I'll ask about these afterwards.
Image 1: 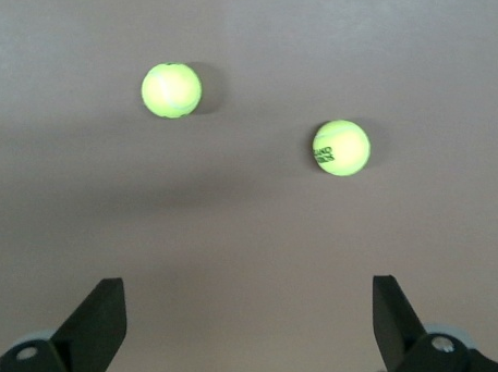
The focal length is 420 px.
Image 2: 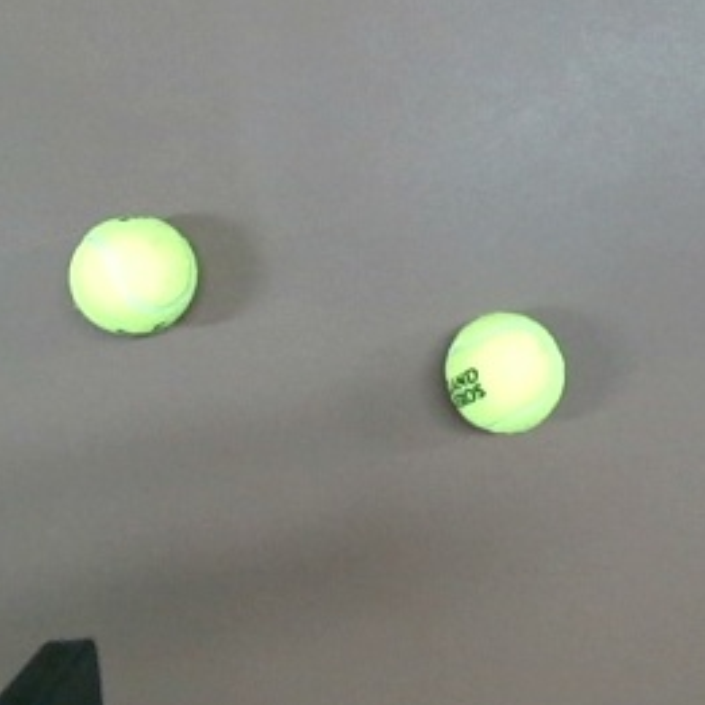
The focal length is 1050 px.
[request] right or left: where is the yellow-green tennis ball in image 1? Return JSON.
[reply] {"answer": "left"}
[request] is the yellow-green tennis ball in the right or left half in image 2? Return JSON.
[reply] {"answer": "right"}
